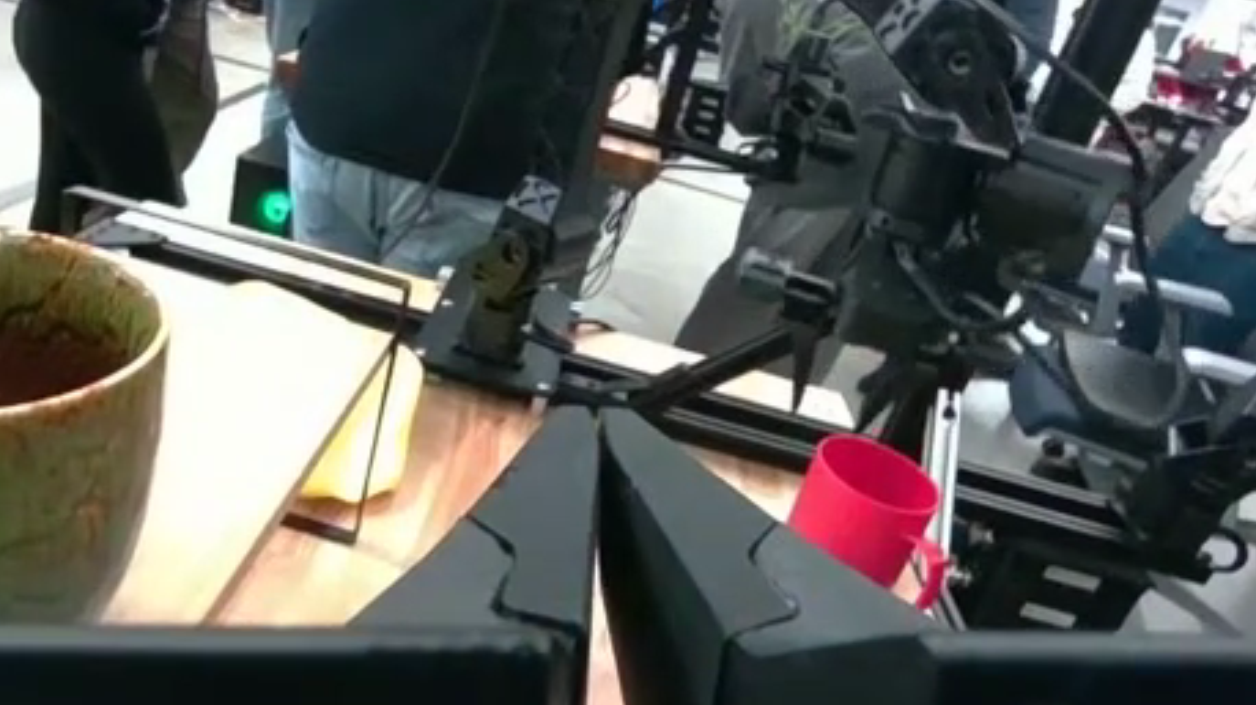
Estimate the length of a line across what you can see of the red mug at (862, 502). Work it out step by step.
True size ≈ 10.8 cm
Edges: (809, 469), (942, 551)
Size in pixels = sqrt((942 - 809)^2 + (551 - 469)^2) = 156 px
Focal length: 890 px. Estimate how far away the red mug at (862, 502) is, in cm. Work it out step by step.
Depth = focal length * true size / size in pixels = 890 * 10.8 / 156 = 61.6 cm
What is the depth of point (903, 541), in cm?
59.4
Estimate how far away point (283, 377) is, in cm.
45.2
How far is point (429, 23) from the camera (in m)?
1.11
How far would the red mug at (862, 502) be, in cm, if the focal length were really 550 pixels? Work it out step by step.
Depth = focal length * true size / size in pixels = 550 * 10.8 / 156 = 38.1 cm
